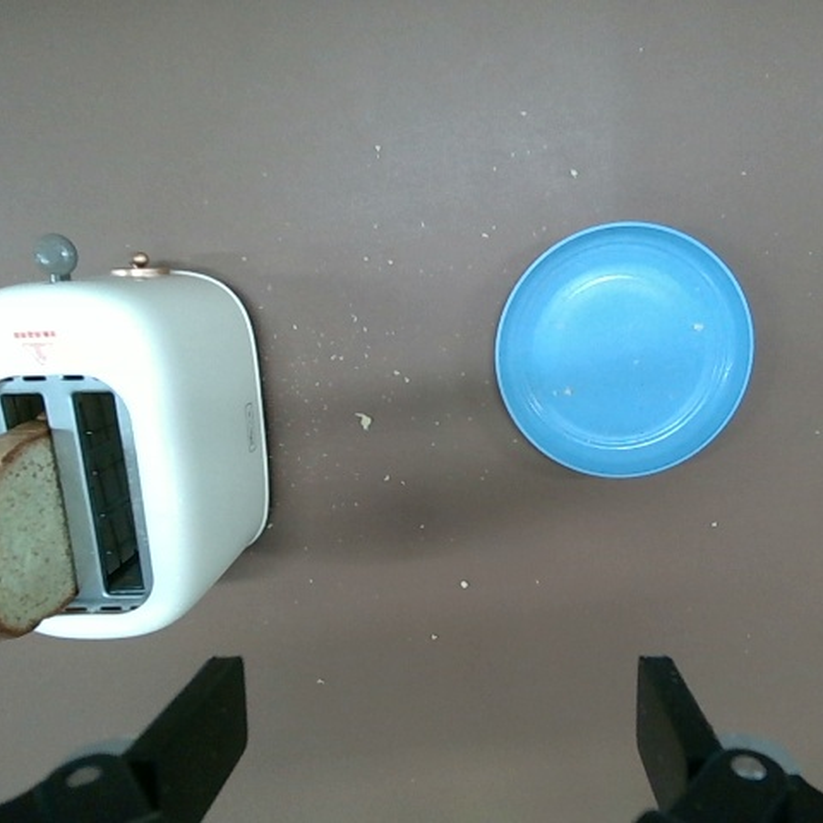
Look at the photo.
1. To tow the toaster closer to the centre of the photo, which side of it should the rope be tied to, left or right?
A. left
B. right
B
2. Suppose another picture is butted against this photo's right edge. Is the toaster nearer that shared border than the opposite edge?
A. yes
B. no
B
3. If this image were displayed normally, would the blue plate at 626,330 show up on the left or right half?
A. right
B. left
A
